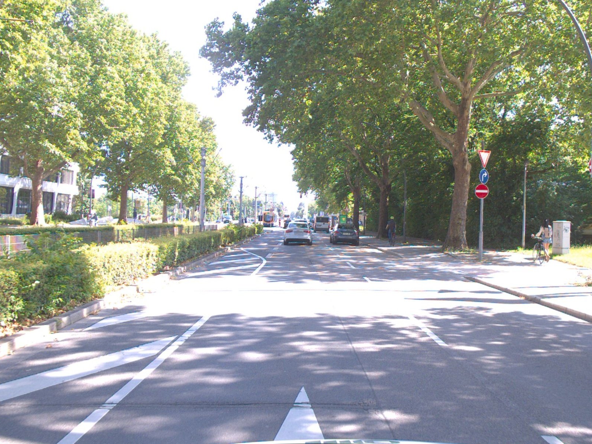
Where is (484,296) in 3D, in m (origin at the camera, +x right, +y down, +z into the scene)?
(4.22, 1.60, 13.22)

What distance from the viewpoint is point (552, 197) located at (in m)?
32.0

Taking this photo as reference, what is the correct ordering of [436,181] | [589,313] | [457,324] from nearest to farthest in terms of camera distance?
[457,324], [589,313], [436,181]

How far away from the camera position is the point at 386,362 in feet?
21.5

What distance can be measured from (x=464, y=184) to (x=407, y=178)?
14.6 metres

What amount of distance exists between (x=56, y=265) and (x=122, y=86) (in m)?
44.7

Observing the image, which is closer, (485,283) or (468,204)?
(485,283)

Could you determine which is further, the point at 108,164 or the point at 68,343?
the point at 108,164

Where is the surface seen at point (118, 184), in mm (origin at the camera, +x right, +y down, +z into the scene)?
(-22298, -4468, 76039)

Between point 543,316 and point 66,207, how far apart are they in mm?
74589

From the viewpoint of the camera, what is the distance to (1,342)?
7110 millimetres

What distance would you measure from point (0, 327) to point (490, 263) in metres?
20.4

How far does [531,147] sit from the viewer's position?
31108mm

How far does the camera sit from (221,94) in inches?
1235

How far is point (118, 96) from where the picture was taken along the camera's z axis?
50.3 metres

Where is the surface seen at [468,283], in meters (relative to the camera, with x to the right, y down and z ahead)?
(4.70, 1.61, 16.12)

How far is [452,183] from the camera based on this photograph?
1436 inches

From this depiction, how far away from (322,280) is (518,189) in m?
21.9

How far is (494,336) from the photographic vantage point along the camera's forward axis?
27.6 ft

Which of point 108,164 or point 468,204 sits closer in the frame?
point 468,204

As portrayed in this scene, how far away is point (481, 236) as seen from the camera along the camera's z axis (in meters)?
35.5

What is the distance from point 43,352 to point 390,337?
433cm

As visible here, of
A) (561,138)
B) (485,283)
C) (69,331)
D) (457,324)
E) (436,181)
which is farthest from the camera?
(436,181)
